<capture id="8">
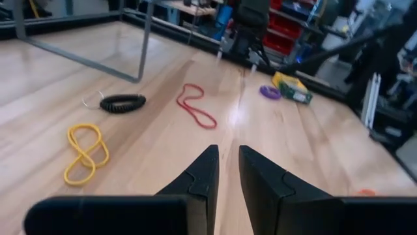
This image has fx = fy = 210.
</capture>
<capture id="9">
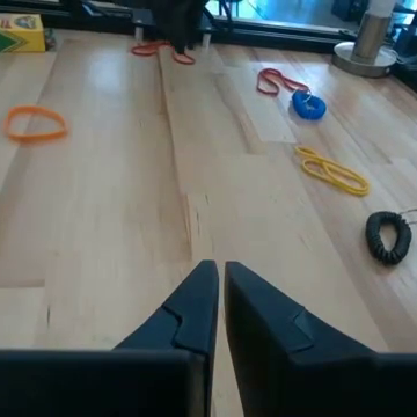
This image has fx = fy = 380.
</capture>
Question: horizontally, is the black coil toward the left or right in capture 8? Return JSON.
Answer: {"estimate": "left"}

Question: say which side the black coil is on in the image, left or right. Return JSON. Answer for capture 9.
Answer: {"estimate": "right"}

